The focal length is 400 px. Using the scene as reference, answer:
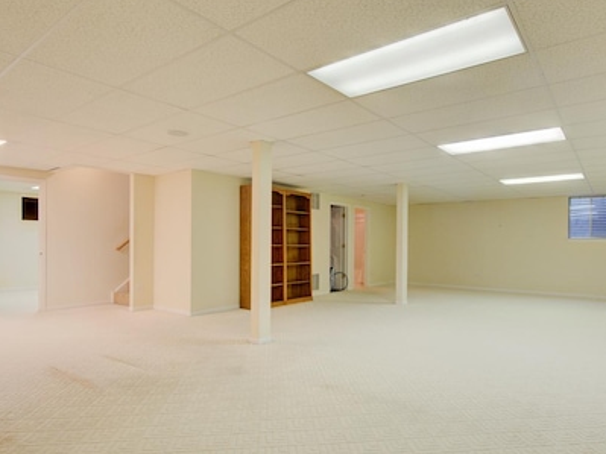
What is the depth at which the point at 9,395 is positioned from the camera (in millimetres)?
2926

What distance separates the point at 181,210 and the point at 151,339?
8.66 ft

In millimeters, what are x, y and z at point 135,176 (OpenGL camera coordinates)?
(-3043, 885, -7197)

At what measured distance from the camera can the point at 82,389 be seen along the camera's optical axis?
311 centimetres

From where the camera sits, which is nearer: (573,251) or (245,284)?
(245,284)

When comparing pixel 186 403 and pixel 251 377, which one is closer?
pixel 186 403

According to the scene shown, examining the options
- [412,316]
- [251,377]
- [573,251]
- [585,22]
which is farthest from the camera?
[573,251]

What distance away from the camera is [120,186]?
27.1 ft

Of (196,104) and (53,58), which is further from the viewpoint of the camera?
(196,104)

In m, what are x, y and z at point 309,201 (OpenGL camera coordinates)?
(0.11, 0.51, -8.45)

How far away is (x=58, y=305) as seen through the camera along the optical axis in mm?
7034

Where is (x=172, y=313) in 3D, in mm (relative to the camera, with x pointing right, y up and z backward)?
(-2292, -1527, -6772)

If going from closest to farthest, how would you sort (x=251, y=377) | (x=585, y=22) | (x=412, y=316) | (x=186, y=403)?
(x=585, y=22), (x=186, y=403), (x=251, y=377), (x=412, y=316)

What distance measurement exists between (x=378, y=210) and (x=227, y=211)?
574 centimetres

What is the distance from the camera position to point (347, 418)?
2680 millimetres

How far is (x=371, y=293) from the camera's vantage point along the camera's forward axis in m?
9.59

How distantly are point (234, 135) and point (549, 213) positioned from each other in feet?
28.4

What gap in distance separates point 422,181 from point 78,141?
19.5ft

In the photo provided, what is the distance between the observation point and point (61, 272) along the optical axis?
7.13 metres

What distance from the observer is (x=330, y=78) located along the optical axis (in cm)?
315

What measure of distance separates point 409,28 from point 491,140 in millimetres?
3125

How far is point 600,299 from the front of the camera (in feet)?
29.5

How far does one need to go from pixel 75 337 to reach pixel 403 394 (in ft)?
13.5
